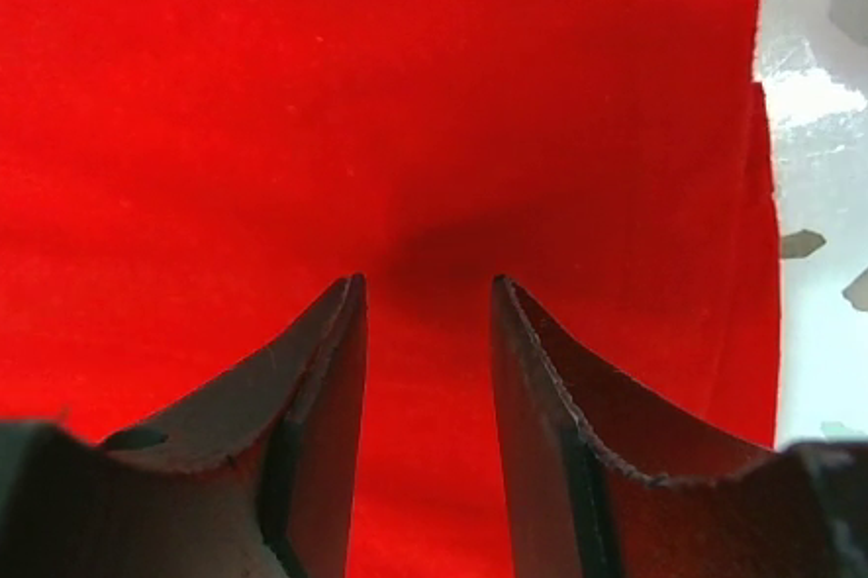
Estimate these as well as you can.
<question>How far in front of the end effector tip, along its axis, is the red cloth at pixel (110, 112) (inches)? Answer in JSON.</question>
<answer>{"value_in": 1.3}</answer>
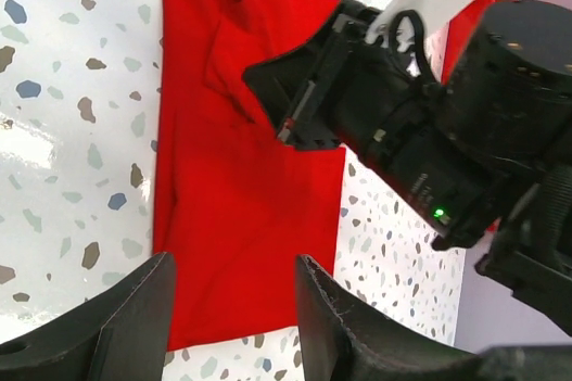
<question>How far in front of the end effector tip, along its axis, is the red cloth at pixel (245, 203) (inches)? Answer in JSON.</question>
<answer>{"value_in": 7.4}</answer>
